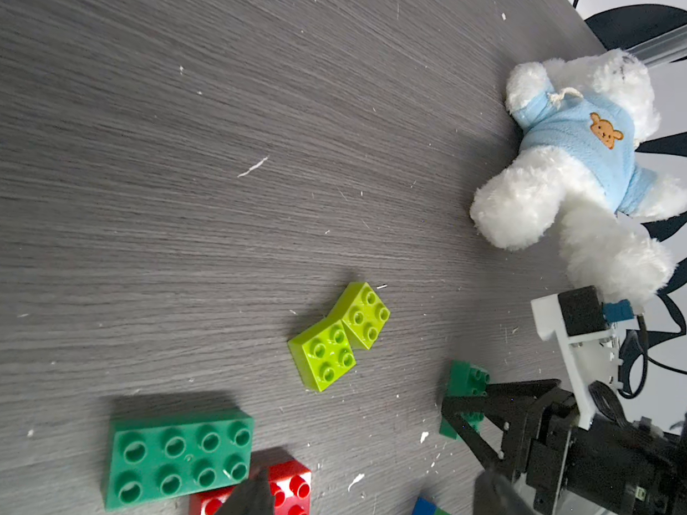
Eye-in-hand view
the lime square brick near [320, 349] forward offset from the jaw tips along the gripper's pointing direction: 5 in
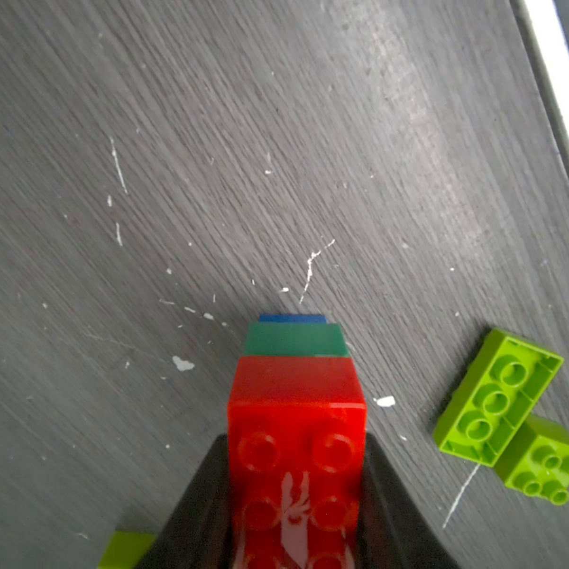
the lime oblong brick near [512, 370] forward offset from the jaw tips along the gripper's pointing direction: 2 in
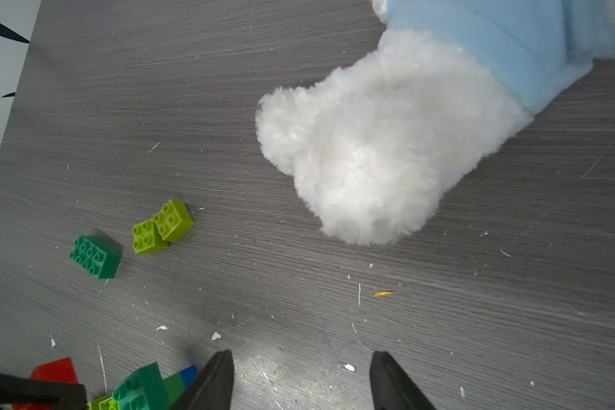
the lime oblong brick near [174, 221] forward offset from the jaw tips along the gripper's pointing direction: 7 in
